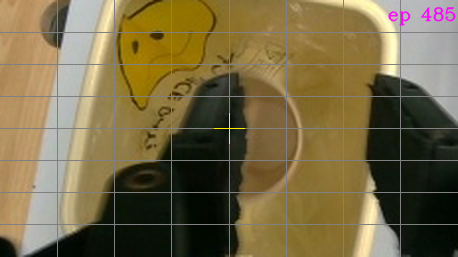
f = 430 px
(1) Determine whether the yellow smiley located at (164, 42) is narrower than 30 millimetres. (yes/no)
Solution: No.
